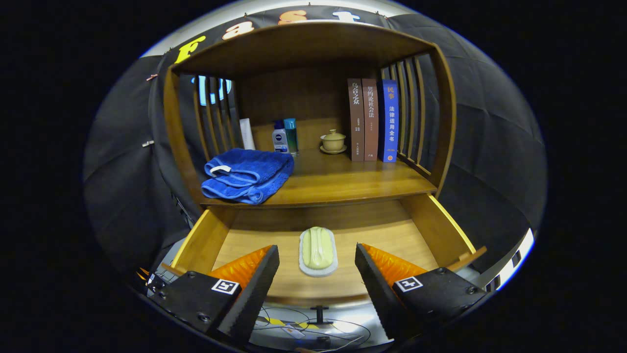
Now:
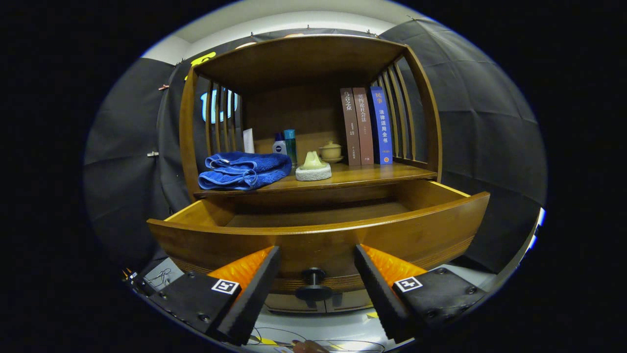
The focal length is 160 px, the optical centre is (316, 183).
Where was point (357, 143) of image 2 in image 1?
[362, 140]
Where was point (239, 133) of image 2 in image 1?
[235, 122]
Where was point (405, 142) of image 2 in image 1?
[412, 141]
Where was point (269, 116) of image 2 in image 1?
[266, 101]
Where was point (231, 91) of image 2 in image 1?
[222, 78]
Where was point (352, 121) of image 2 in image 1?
[358, 117]
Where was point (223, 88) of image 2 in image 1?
[213, 77]
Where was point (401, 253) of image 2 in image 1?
hidden
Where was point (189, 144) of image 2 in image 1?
[185, 155]
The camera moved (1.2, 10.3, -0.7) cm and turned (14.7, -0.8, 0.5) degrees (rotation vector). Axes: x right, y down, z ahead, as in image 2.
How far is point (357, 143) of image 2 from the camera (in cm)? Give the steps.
Same point in image 1: (362, 140)
Lens distortion: too large to triangulate
Depth ≈ 42.9 cm
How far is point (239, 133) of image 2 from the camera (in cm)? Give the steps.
Same point in image 1: (235, 122)
Lens distortion: too large to triangulate
Depth ≈ 52.8 cm
